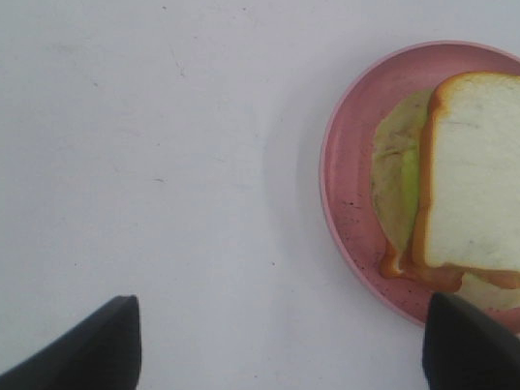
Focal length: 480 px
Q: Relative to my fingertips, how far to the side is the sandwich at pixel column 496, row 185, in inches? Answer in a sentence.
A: Laterally, the sandwich at pixel column 496, row 185 lies away from the gripper tips by 5.4 inches right.
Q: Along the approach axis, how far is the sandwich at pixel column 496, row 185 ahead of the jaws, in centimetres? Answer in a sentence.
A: Moving straight along its axis, the tool tip reaches the level of the sandwich at pixel column 496, row 185 after 18.7 centimetres.
